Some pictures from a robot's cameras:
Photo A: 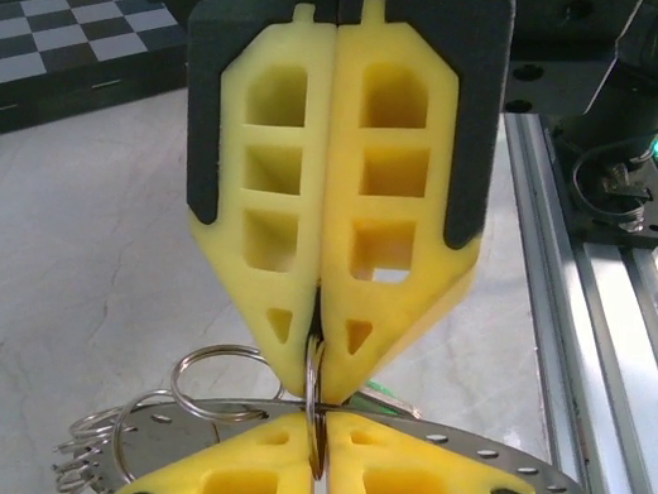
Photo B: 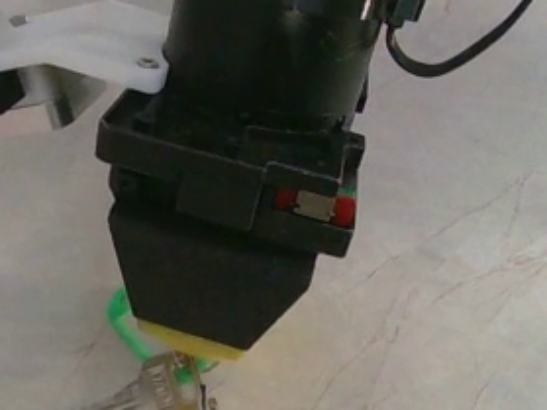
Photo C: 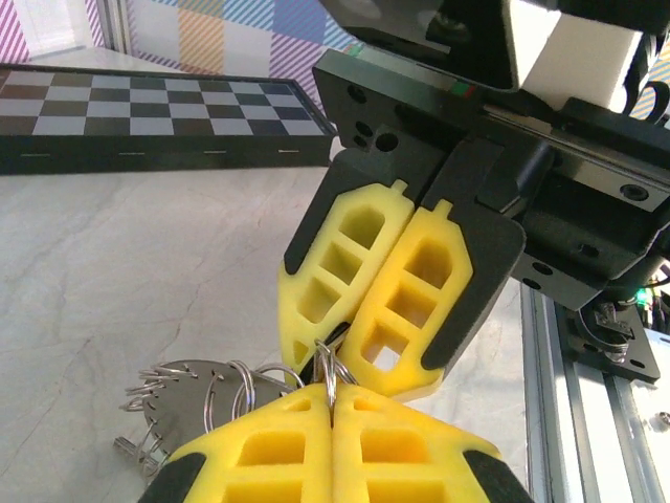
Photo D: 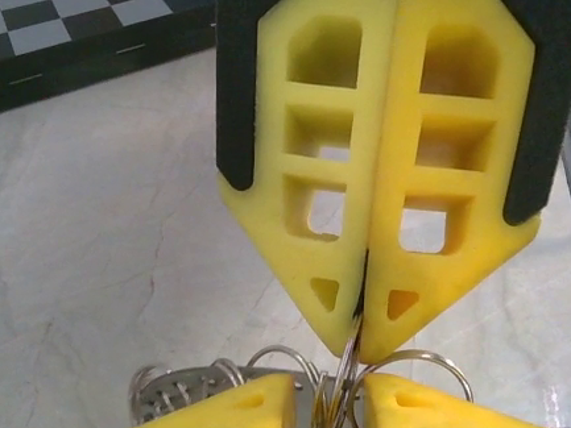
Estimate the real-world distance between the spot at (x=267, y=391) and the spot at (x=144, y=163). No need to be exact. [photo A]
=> 210mm
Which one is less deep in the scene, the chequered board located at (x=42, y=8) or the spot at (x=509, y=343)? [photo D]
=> the spot at (x=509, y=343)
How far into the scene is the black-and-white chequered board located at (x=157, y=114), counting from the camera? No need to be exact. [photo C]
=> 431mm
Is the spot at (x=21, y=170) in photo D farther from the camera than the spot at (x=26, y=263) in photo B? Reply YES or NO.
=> YES
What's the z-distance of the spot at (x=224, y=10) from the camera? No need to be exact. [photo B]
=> 187mm
